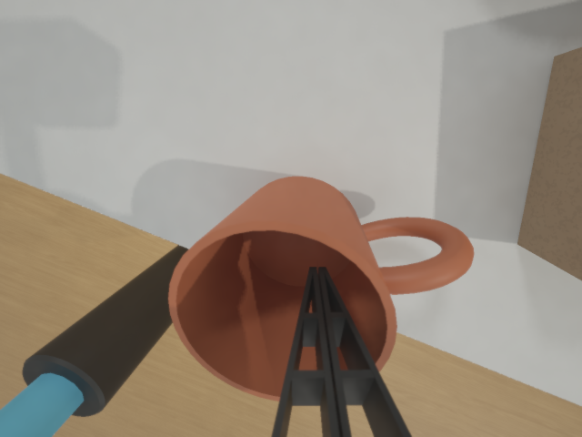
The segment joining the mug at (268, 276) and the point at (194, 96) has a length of twelve centimetres.
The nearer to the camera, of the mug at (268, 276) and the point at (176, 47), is the point at (176, 47).
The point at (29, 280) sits one hundred eleven centimetres from the camera.
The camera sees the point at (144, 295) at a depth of thirty centimetres.
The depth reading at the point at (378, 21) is eleven centimetres.
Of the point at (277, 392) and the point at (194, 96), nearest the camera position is the point at (277, 392).
